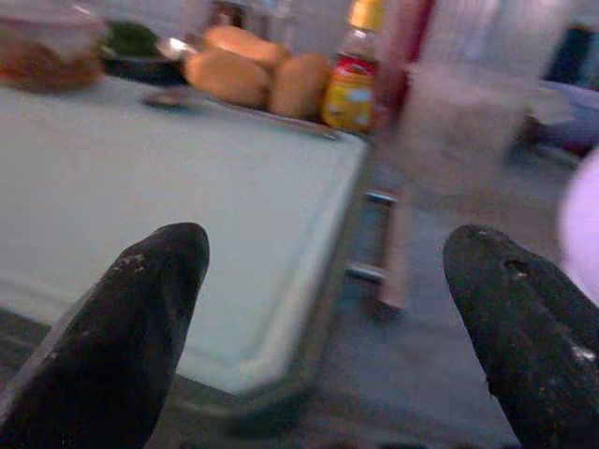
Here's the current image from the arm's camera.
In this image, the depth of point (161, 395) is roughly 72 mm.
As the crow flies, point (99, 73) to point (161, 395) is 380 mm.
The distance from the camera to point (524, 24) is 260 mm.
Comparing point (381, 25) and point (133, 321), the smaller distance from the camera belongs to point (133, 321).
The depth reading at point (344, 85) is 361 mm.
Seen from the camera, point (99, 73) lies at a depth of 362 mm.
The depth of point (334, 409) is 156 mm.
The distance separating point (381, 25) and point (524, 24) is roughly 126 mm.
